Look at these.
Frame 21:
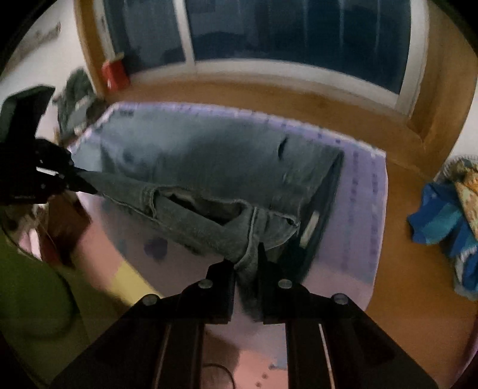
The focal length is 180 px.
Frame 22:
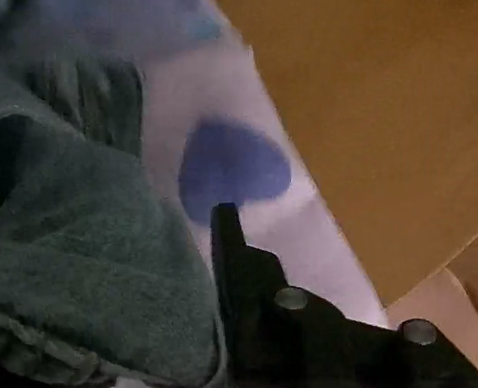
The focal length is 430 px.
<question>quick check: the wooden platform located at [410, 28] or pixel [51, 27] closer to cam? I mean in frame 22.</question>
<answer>pixel [51, 27]</answer>
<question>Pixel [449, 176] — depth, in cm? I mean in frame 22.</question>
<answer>19.8</answer>
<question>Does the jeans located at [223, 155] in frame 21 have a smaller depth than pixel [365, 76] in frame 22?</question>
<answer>No.</answer>
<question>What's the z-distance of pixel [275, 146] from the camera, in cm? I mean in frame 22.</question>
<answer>18.6</answer>
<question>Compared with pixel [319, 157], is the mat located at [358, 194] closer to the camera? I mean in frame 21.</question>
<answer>Yes.</answer>
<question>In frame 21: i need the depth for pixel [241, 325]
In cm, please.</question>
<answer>18.2</answer>
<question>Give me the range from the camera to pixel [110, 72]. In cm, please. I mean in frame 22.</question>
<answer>16.5</answer>
